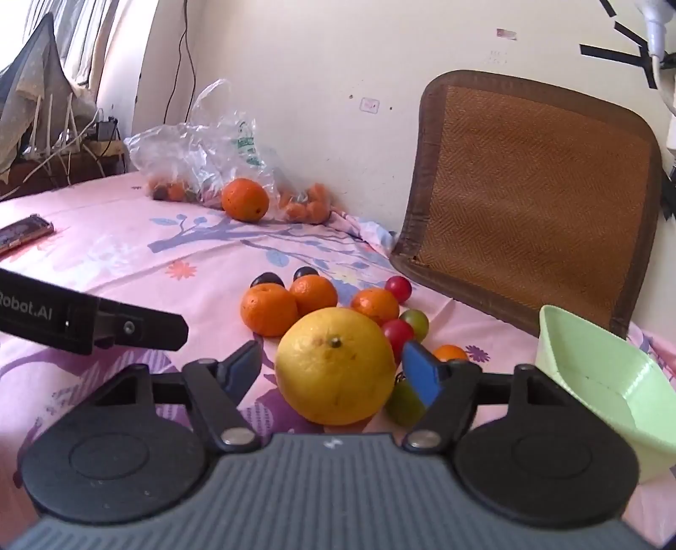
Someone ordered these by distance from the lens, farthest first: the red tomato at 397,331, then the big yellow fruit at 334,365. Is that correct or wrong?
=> correct
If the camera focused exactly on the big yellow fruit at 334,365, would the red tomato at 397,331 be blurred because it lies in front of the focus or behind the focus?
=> behind the focus
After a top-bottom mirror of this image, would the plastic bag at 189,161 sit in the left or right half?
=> left
